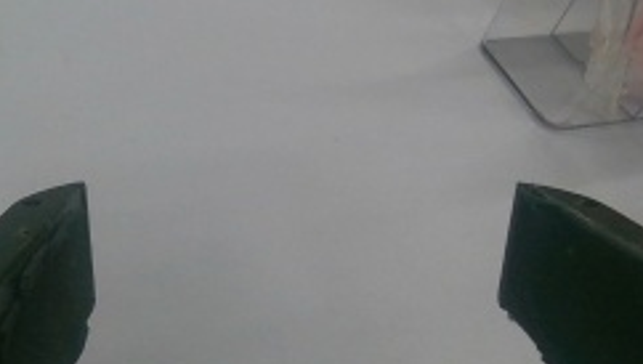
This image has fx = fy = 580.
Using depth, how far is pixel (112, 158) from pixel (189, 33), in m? The distance is about 0.076 metres.
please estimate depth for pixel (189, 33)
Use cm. Somewhere near 23.8 centimetres.
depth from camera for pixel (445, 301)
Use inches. The depth is 7.1 inches.
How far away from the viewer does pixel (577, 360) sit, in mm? Maybe 87 millimetres.
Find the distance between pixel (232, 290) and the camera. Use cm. Depth: 16.6 centimetres.
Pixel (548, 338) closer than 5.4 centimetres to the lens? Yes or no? no
